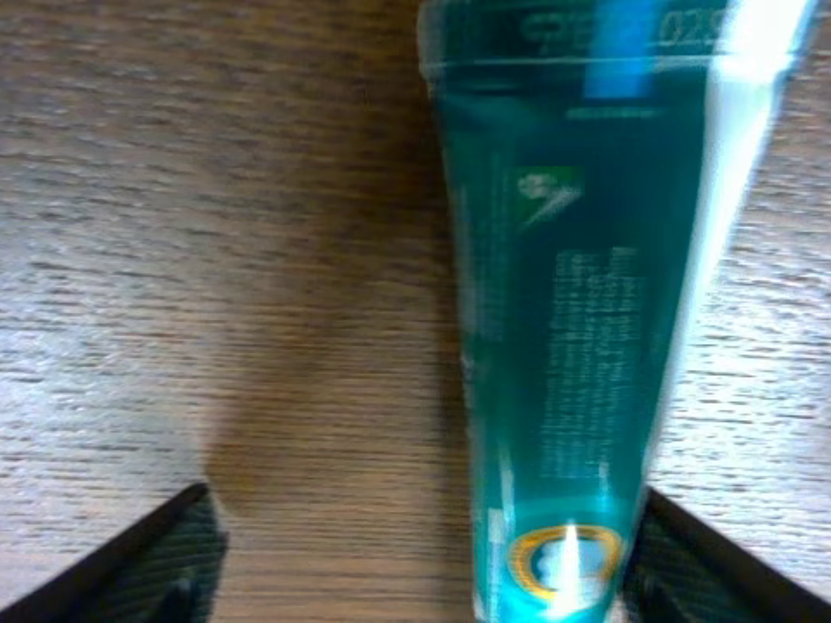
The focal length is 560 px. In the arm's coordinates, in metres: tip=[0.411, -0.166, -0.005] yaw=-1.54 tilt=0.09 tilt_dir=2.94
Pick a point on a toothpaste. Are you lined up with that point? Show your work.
Toothpaste: pixel (605, 97)
Going straight down, the gripper lands at: (415, 492)
Offset right in the picture ≈ 0.017 m
Offset up in the picture ≈ 0.069 m
Picture right, in the arm's axes = (cos(yaw), sin(yaw)) = (cos(-1.54), sin(-1.54)) = (0.031, -1.000)
Picture up, in the arm's axes = (-sin(yaw), cos(yaw)) = (1.000, 0.031)
Move = offset right * picture right + offset up * picture up = 0.017 * (0.031, -1.000) + 0.069 * (1.000, 0.031) = (0.070, -0.015) m
Goal = tip + move = (0.411, -0.166) + (0.070, -0.015) = (0.481, -0.181) m
Distance to move = sqrt(0.070^2 + (-0.015)^2) = 0.072 m
Lined up (within 0.02 m)? 0.072 >= 0.02, so no
